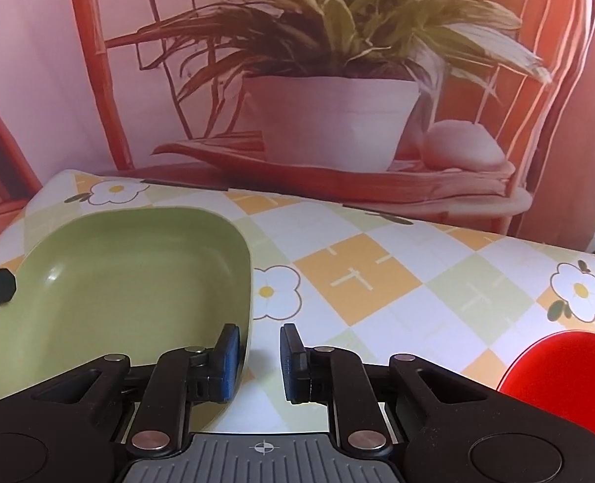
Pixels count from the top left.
How far does the camera sit from the checked floral tablecloth seen at <374, 276>, in inches?
=> 8.6
In this picture, how far from the camera is the green plate seen at <119, 292>, in inches?
=> 7.7
Distance from camera: which is greater, point <56, 97> or point <502, 469>?
=> point <56, 97>
In three-dimensional space, how far apart are the checked floral tablecloth seen at <374, 276> and the green plate seen at <119, 292>, in inches?
=> 6.0
Let me know the depth of point <170, 4>. (Unit: inches)
=> 8.4
What distance separates point <11, 10> from the camera, in inches?
=> 7.3
